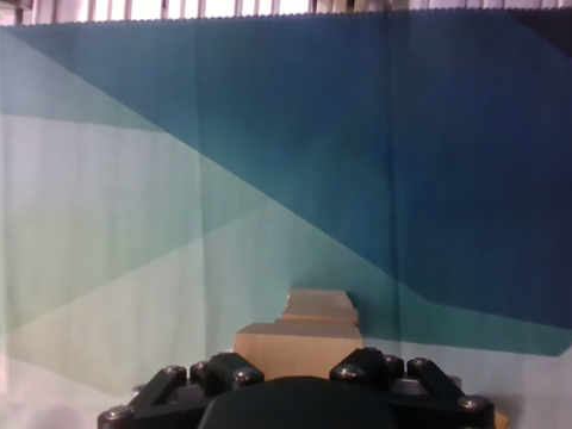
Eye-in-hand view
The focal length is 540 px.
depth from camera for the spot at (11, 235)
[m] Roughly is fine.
Its depth is about 0.59 metres.

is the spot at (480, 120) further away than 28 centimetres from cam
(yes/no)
Yes.

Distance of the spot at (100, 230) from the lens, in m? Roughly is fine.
Around 0.58 metres.

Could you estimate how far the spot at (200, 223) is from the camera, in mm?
About 577 millimetres.

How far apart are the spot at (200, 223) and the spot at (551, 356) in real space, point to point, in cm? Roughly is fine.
About 39 centimetres.

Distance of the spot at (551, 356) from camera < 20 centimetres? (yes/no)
No.

